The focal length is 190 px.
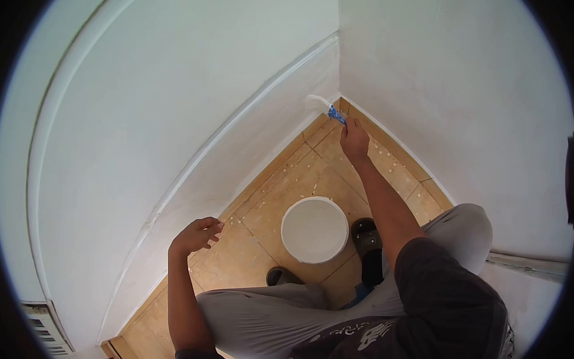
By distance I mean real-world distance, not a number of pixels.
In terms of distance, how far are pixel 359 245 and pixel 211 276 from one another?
64.2 cm

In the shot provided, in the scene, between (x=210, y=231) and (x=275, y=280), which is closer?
(x=210, y=231)

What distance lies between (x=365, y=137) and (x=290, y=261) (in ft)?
1.662

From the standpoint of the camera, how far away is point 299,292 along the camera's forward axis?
1.744 ft

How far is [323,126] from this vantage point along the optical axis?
0.750 meters

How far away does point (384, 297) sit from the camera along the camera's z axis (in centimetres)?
32.0

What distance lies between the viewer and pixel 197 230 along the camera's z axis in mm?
370

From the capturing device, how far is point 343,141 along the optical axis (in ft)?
1.707

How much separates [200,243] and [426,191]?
78.5 cm

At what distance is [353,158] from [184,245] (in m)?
0.464

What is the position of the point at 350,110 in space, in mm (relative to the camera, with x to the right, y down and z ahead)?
(245, -266, 677)

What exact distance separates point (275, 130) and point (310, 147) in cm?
22.0

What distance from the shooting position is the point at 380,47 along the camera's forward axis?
0.322 metres

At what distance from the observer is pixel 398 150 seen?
65.5 centimetres

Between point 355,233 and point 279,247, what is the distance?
0.940 feet

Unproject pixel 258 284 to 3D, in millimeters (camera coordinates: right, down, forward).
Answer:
(-117, 424, 691)

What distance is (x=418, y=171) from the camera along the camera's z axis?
24.40 inches

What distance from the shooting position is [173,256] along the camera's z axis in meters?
0.322

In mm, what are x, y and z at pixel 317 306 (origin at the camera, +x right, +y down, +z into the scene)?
(99, 417, 526)

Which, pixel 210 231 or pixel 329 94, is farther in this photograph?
pixel 329 94
